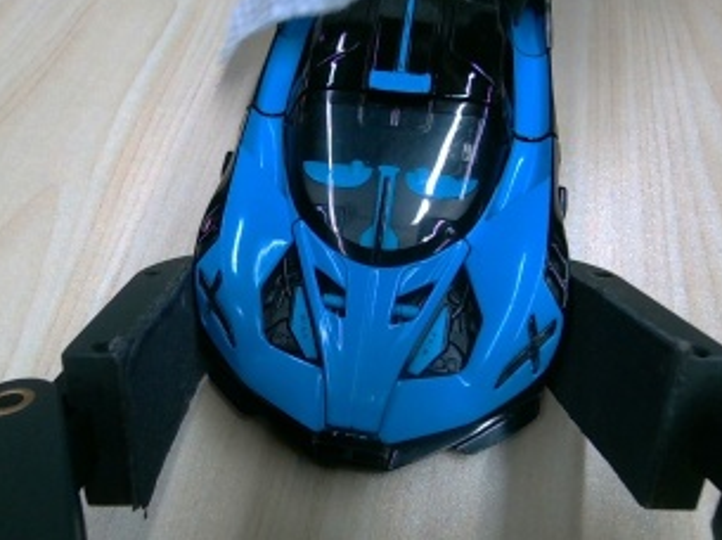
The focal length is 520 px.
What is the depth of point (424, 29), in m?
0.10
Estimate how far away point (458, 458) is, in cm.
9.8
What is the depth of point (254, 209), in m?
0.09
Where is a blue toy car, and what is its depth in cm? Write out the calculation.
Location: (382, 249)
Edge pixels: (200, 234), (562, 218)
Size in pixels = √((562 − 200)² + (234 − 218)²) = 362 px
True size ≈ 6.1 cm
Depth = focal length × true size / size in pixels = 520 × 6.1 / 362 = 8.8 cm
